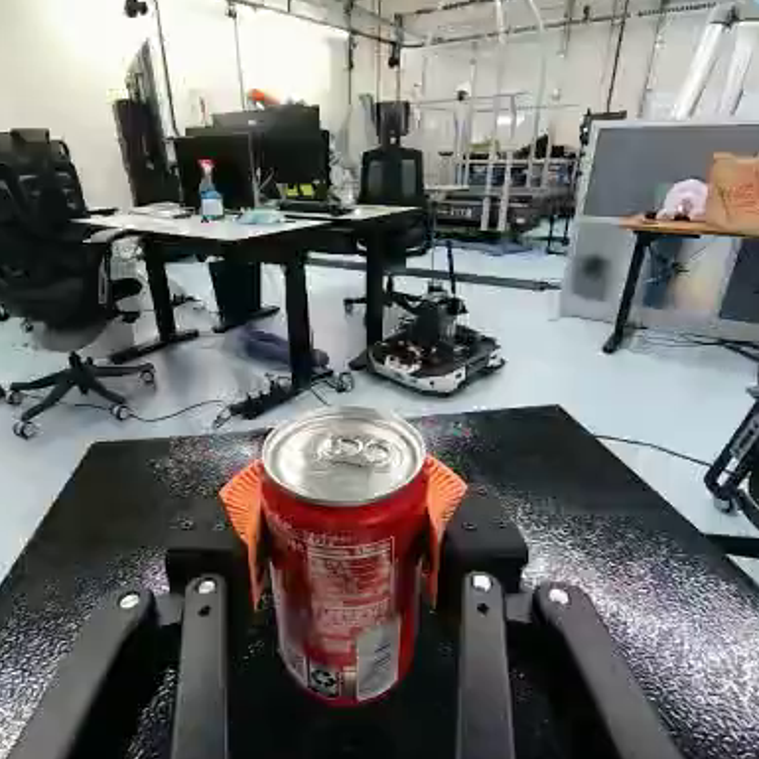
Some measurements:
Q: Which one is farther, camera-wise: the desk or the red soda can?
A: the desk
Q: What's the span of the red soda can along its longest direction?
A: about 0.4 ft
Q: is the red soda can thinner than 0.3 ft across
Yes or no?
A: yes
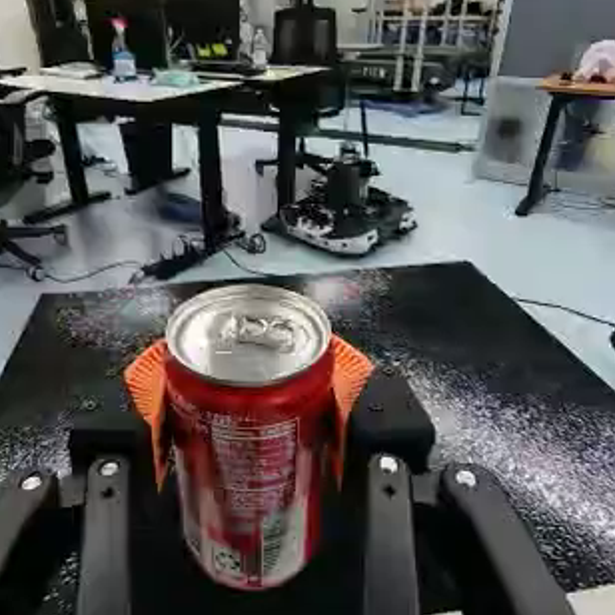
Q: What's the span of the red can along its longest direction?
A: about 0.4 ft
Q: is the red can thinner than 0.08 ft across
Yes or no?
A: no
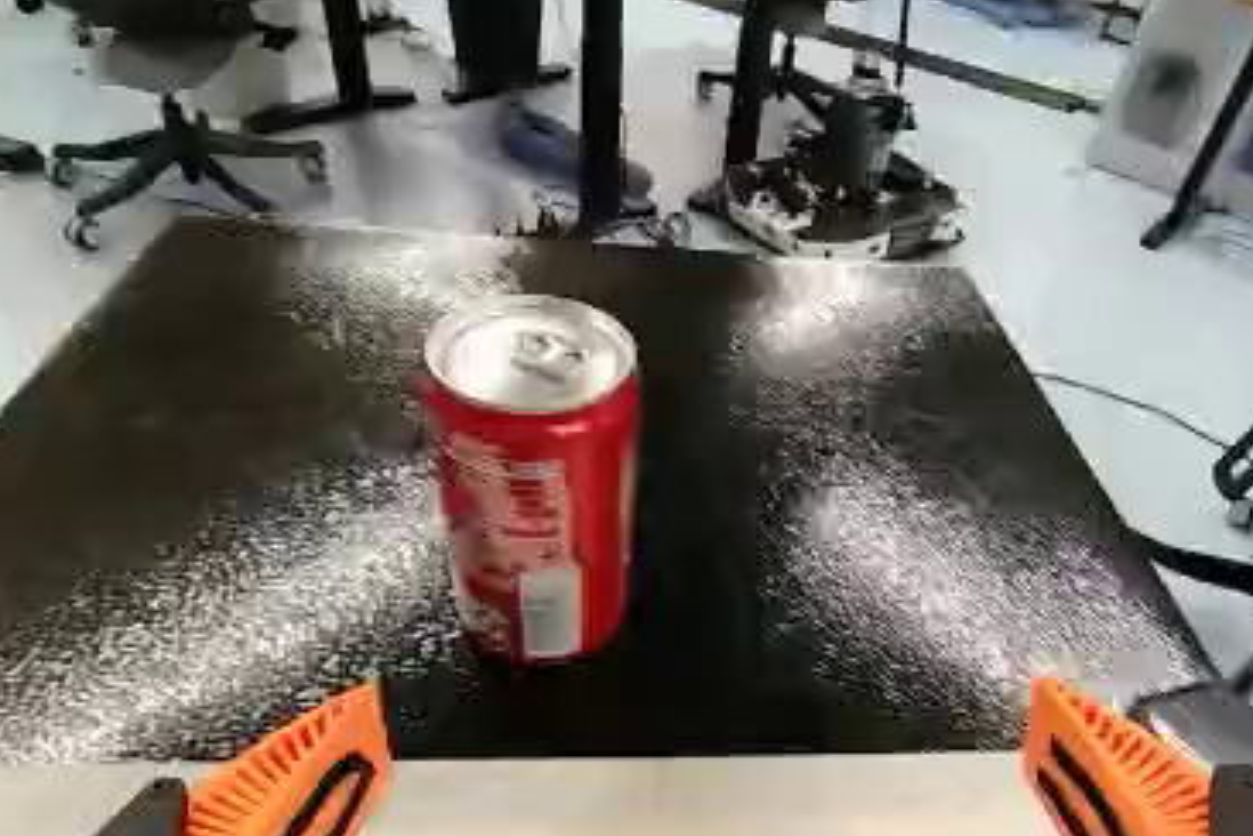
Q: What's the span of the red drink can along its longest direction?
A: about 0.4 ft
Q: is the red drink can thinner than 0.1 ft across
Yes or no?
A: no
